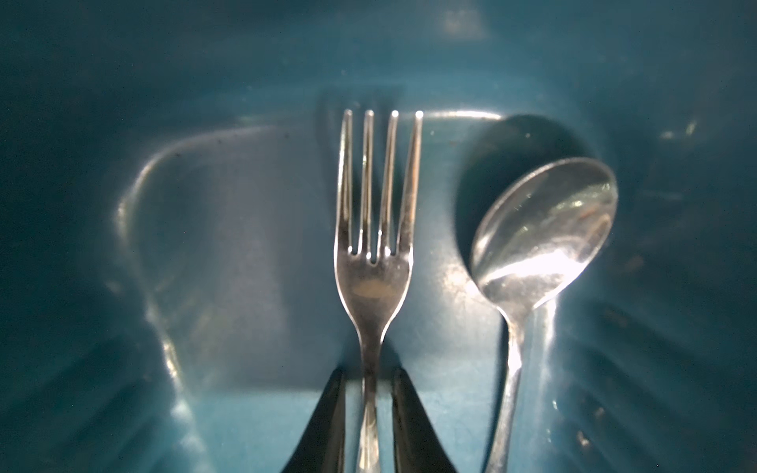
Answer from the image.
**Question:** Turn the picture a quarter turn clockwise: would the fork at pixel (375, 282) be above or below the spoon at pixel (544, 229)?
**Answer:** above

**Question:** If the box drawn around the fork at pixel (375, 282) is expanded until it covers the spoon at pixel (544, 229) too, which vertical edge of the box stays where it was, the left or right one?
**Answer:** left

